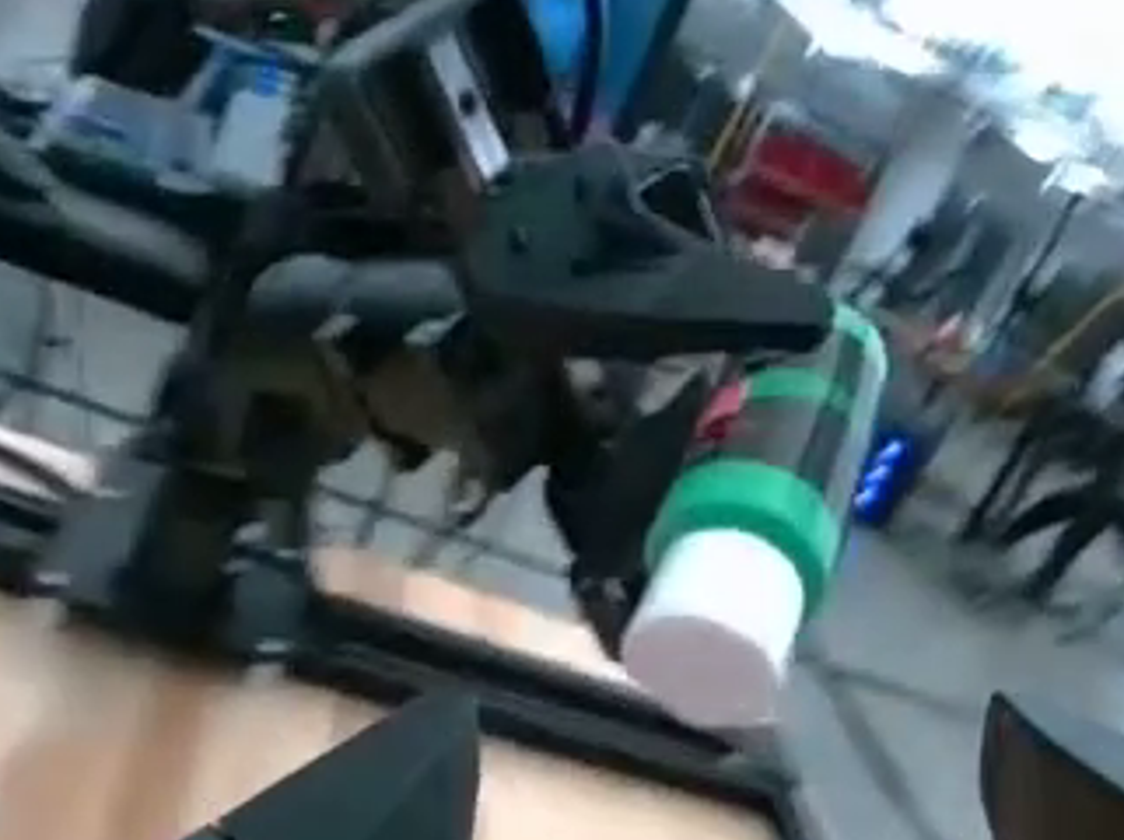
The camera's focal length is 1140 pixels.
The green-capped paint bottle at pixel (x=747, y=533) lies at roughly 19.5 cm from the camera.
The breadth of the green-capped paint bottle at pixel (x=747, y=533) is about 3.1 cm.
